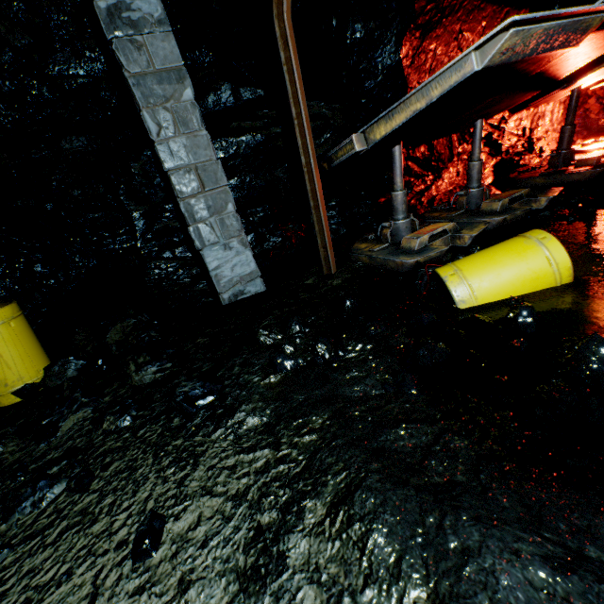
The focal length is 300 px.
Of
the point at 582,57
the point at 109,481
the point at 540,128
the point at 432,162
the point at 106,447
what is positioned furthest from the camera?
the point at 540,128

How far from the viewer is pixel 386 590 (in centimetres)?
117

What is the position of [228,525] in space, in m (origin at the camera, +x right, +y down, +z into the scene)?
(-0.40, 1.23, 1.66)

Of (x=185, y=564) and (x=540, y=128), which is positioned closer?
(x=185, y=564)

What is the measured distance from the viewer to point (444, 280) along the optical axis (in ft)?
11.4

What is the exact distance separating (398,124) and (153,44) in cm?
340

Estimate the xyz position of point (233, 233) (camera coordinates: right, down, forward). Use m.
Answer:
(-1.12, -1.12, 4.96)

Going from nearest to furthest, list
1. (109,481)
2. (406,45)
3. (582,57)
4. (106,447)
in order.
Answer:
(109,481)
(106,447)
(582,57)
(406,45)

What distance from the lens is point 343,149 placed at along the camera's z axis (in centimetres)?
419

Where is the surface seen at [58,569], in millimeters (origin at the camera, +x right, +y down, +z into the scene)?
(-1305, 1437, 1622)

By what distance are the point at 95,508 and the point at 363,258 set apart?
173 inches

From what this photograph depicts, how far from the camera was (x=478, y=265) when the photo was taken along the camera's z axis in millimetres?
3408

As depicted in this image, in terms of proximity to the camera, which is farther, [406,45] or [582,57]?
[406,45]

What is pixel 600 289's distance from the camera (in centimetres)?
297

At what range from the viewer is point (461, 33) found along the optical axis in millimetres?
5602

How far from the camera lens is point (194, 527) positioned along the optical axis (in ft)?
5.57

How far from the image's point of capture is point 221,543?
1579 mm

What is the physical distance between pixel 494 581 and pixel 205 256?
4717 millimetres

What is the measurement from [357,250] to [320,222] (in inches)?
38.7

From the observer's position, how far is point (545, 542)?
1212 millimetres

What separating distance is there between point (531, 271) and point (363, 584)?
3314mm

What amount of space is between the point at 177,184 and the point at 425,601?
495 centimetres

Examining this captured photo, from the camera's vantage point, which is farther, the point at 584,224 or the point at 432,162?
the point at 432,162
